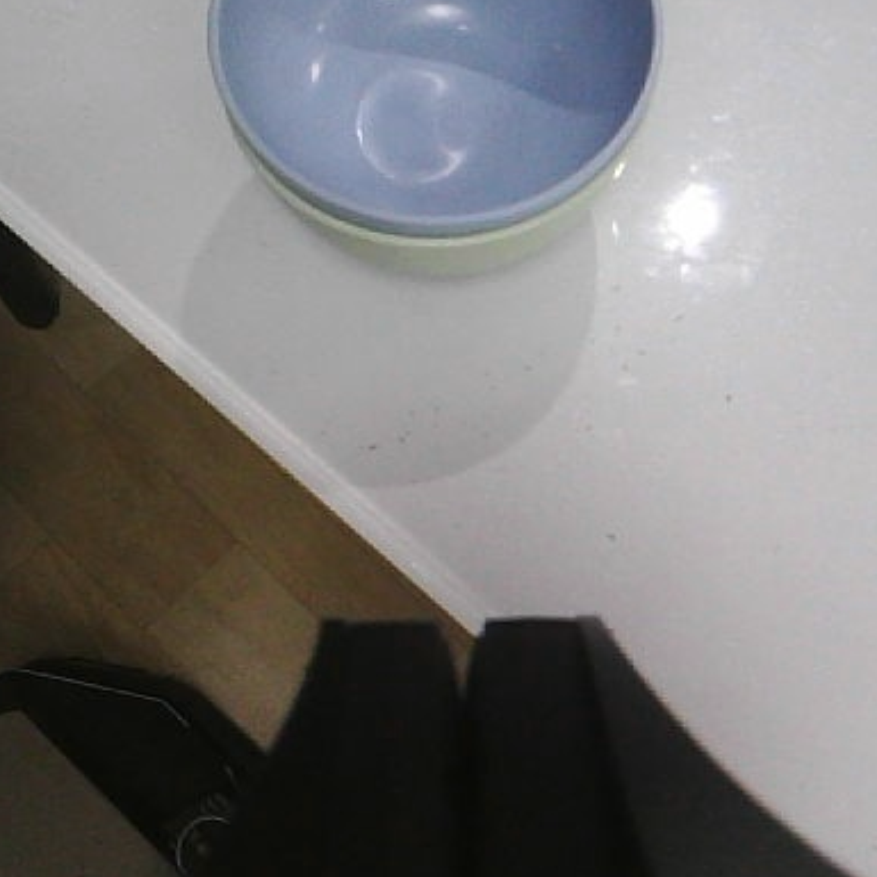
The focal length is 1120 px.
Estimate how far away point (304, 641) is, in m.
1.109
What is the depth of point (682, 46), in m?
0.418
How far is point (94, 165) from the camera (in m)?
0.405
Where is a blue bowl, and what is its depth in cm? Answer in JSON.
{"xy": [436, 46], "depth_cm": 39.5}
